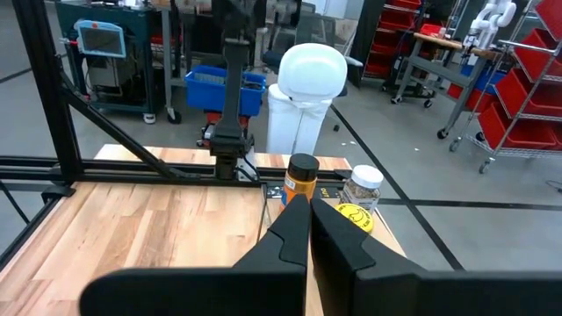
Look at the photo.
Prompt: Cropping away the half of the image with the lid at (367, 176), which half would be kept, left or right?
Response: left

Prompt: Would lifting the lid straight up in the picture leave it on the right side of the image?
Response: yes

